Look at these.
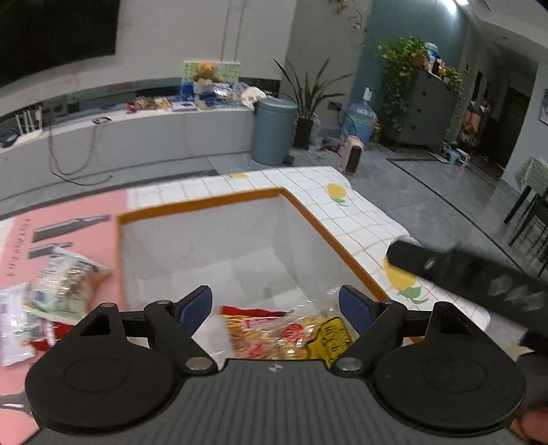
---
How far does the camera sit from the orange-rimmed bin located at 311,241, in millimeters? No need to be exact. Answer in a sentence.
The orange-rimmed bin located at 311,241 sits 297 millimeters from the camera.
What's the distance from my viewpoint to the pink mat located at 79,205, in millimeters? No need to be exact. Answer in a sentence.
Seen from the camera, the pink mat located at 79,205 lies at a depth of 396 millimeters.
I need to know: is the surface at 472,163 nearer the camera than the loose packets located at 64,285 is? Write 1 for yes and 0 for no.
0
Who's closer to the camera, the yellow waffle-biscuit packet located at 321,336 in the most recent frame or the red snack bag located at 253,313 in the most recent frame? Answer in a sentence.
From the camera's viewpoint, the closer of the yellow waffle-biscuit packet located at 321,336 in the most recent frame and the red snack bag located at 253,313 in the most recent frame is the yellow waffle-biscuit packet.
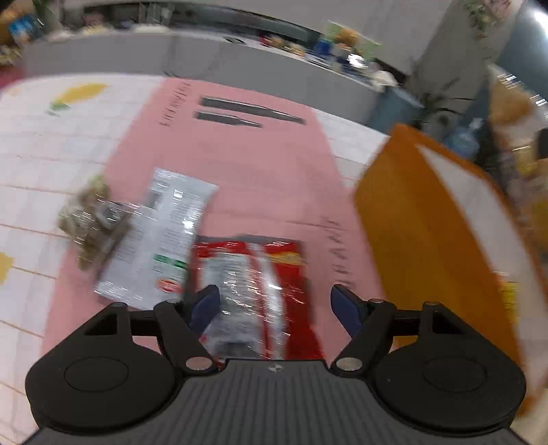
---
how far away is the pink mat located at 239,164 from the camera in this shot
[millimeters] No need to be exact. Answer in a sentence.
The range from the camera to the pink mat located at 239,164 is 281 millimeters.
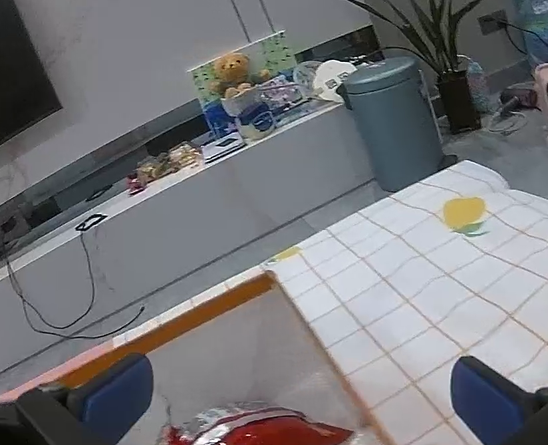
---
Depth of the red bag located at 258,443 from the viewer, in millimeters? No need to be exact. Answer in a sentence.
The scene depth at the red bag located at 258,443 is 294 millimeters.
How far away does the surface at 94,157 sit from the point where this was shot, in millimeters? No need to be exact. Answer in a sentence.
From the lens, the surface at 94,157 is about 1689 millimeters away.
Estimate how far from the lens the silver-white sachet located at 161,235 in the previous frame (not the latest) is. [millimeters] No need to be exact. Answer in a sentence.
The photo places the silver-white sachet located at 161,235 in the previous frame (not the latest) at a depth of 186 millimeters.
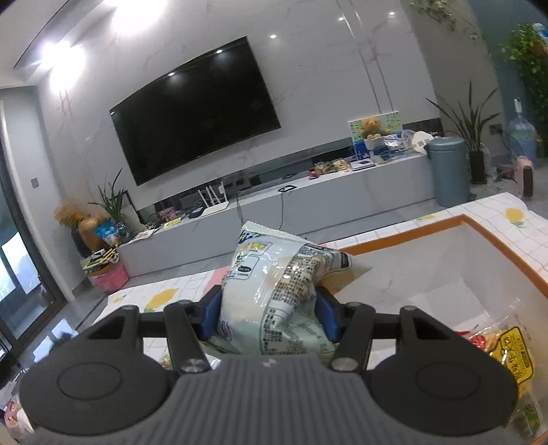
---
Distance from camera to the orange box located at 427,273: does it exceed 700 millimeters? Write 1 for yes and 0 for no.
0
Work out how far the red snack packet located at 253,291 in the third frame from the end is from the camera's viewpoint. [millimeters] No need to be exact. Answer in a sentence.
Along the camera's viewing axis, the red snack packet located at 253,291 in the third frame from the end is 187 millimeters out.
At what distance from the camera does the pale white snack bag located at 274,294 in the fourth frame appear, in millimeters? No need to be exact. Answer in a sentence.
The pale white snack bag located at 274,294 in the fourth frame lies at roughly 107 millimeters from the camera.
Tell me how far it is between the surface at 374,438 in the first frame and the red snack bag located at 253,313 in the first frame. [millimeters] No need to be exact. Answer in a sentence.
The Euclidean distance from the surface at 374,438 in the first frame to the red snack bag located at 253,313 in the first frame measures 225 millimeters.
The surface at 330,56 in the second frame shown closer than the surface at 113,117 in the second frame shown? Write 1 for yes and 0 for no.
0
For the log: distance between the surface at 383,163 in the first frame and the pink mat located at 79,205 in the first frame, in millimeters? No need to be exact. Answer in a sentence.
The distance of the surface at 383,163 in the first frame from the pink mat located at 79,205 in the first frame is about 2066 millimeters.
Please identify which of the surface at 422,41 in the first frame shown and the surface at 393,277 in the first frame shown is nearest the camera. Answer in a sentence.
Measured from the camera, the closer of the surface at 422,41 in the first frame shown and the surface at 393,277 in the first frame shown is the surface at 393,277 in the first frame shown.
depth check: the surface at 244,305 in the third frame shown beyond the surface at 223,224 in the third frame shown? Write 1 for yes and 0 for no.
0
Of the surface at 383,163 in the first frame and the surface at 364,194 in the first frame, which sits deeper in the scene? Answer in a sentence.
From the camera's viewpoint, the farther of the surface at 383,163 in the first frame and the surface at 364,194 in the first frame is the surface at 383,163 in the first frame.
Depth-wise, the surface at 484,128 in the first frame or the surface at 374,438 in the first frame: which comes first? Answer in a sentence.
From the camera's viewpoint, the closer of the surface at 484,128 in the first frame and the surface at 374,438 in the first frame is the surface at 374,438 in the first frame.
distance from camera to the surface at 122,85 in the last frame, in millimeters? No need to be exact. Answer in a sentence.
Relative to the camera, the surface at 122,85 in the last frame sits at a depth of 1552 millimeters.
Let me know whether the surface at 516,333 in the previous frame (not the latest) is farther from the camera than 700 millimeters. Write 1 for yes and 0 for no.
0
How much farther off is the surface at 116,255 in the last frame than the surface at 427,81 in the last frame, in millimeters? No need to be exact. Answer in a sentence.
Along the optical axis, the surface at 116,255 in the last frame is offset behind the surface at 427,81 in the last frame by 531 millimeters.
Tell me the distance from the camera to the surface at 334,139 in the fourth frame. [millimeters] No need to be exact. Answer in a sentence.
The distance from the camera to the surface at 334,139 in the fourth frame is 1595 millimeters.
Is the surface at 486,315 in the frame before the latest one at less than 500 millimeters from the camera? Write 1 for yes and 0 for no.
1
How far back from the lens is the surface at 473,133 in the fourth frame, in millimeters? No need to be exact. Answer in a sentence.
The estimated depth of the surface at 473,133 in the fourth frame from the camera is 1237 millimeters.
